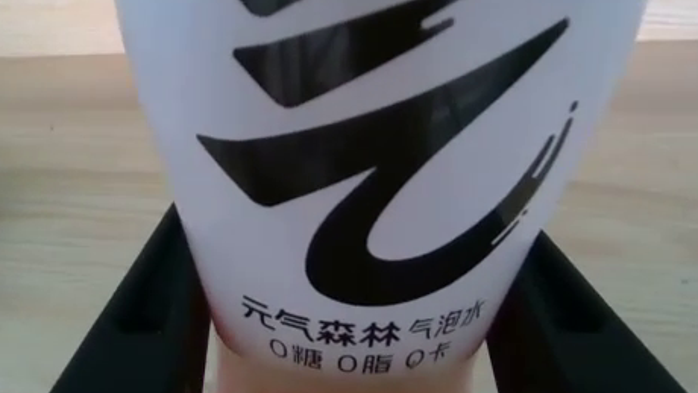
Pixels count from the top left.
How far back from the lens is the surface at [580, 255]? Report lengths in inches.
9.2 inches or so.
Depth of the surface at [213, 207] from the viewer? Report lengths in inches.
Maybe 2.7 inches.
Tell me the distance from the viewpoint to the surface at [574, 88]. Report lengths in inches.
Estimated at 2.4 inches.
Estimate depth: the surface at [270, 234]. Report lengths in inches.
Roughly 2.6 inches from the viewpoint.
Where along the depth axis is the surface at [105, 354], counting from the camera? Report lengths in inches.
Roughly 2.8 inches from the viewpoint.
